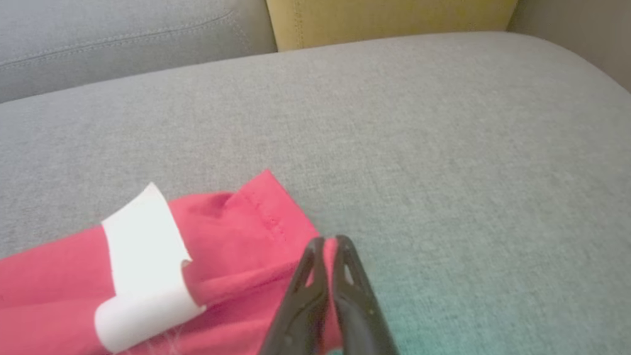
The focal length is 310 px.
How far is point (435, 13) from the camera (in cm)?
35.5
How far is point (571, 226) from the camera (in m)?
0.161
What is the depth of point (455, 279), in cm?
14.4
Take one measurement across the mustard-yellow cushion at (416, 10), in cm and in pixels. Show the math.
Physical size ≈ 30.3 cm
Edge pixels: (268, 10), (513, 10)
Size in the image = 513 - 268 = 245 px
